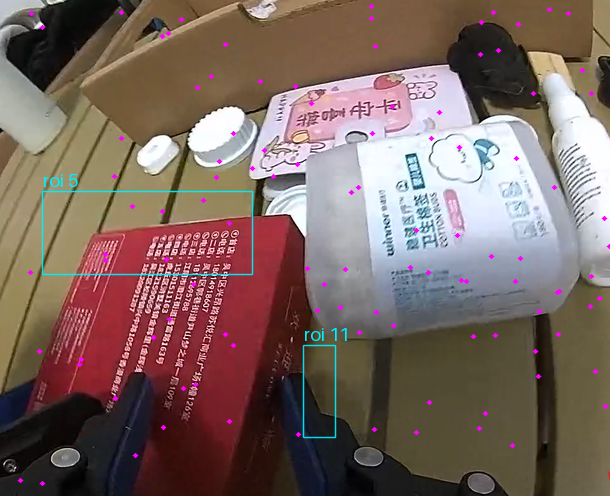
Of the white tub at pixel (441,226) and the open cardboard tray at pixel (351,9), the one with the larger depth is the open cardboard tray.
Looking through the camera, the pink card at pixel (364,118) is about 6.7 inches away.
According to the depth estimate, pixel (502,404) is 4.3 inches from the camera.
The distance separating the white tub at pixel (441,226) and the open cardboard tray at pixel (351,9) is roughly 5.1 inches.
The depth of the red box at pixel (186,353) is 4.5 inches.
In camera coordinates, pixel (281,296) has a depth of 4.9 inches.
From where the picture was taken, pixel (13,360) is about 7.8 inches away.
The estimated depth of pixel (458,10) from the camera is 6.4 inches.
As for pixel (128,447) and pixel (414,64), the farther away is pixel (414,64).
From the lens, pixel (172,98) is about 8.8 inches away.
